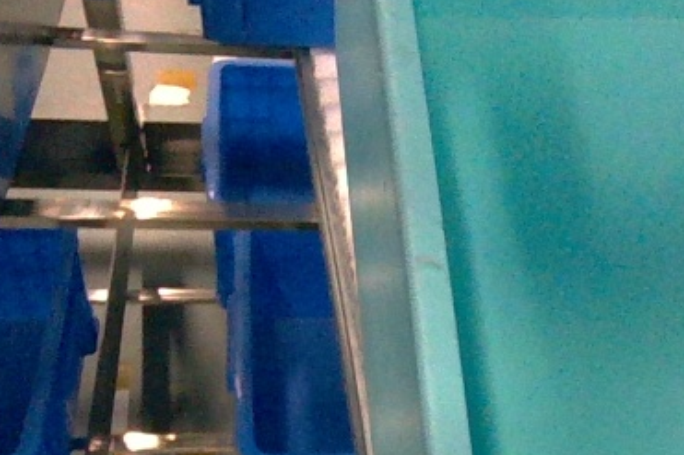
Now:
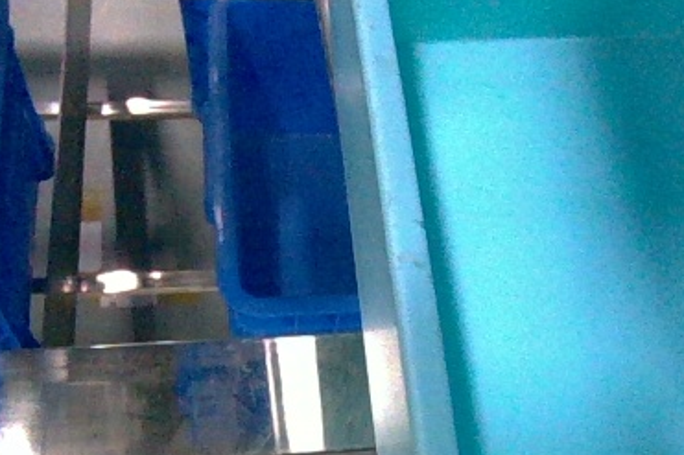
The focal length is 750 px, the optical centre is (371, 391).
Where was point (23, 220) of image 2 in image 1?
[72, 387]
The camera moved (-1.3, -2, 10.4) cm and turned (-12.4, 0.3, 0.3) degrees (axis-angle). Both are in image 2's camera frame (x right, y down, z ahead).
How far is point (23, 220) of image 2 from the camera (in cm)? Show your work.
In image 1: (72, 387)
Lens distortion: small
Without the rotation = (72, 387) rotated by (12.4, -0.3, -0.3) degrees = (59, 223)
Disparity in x = 59 - 23 = 36 px
Pixels from centre = 59 - 371 = -312 px
Depth = (focal length × move right - pixels from centre × move ahead) / disparity = (750 × (-1.3) - (-312) × 10.4) / 36 = (-975 - (-3244.8)) / 36 = 2269.8 / 36 = 63.1 cm
